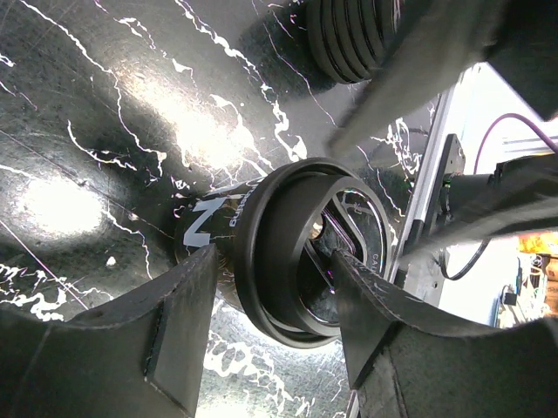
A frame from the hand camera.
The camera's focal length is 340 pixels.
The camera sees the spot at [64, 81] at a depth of 16.7 cm.
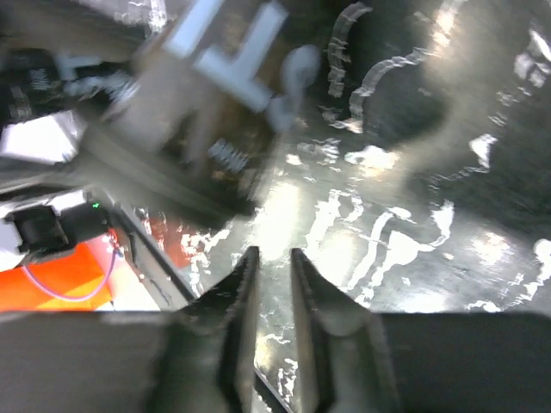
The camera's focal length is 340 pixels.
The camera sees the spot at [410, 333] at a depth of 3.3 cm.
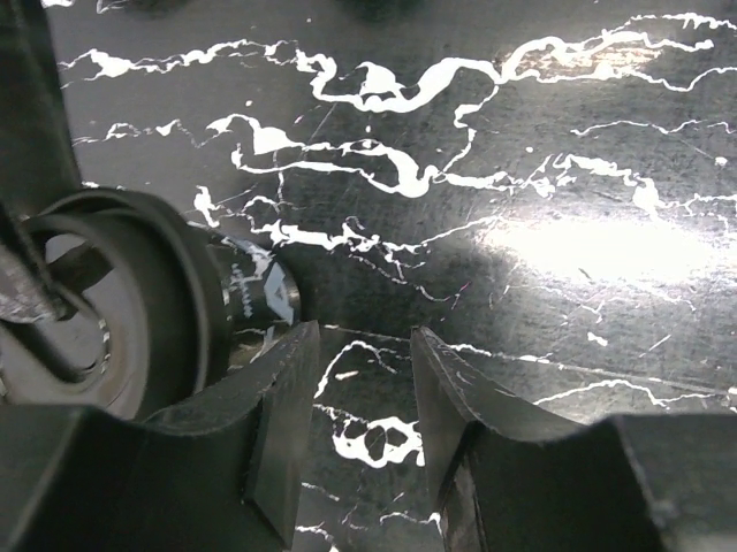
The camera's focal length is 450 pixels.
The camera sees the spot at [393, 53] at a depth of 21.1 cm.
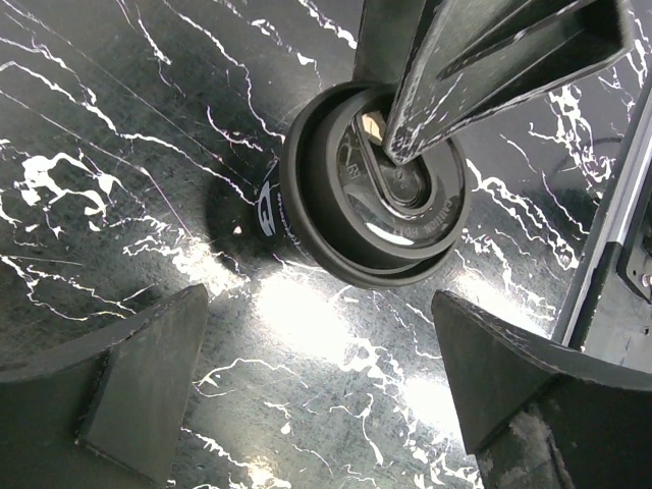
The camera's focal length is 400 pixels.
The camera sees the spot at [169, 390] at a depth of 11.1 cm.
